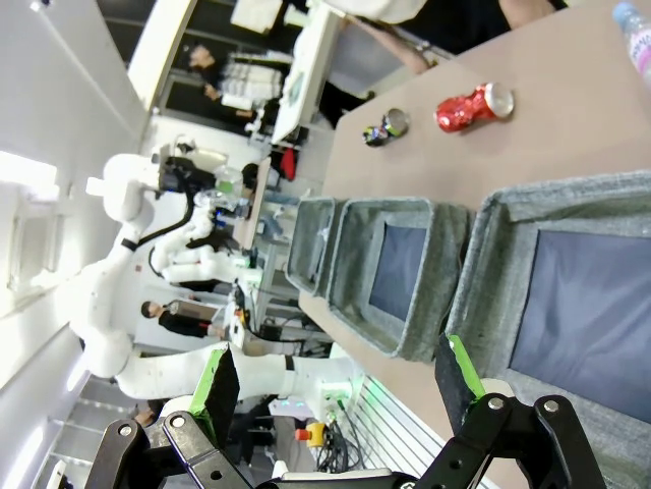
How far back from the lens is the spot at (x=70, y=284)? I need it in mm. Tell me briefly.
That's 3351 mm.

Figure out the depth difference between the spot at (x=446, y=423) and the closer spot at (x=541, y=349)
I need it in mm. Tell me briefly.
Approximately 116 mm.

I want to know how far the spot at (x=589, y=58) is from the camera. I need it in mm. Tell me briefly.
Looks like 311 mm.

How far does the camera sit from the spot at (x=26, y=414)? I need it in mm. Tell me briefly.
Its depth is about 2374 mm.

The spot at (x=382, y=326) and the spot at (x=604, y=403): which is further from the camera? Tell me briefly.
The spot at (x=382, y=326), I'd say.

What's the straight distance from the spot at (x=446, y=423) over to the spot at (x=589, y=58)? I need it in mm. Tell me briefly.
Roughly 496 mm.

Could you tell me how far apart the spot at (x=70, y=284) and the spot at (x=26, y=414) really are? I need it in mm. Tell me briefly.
About 1488 mm.

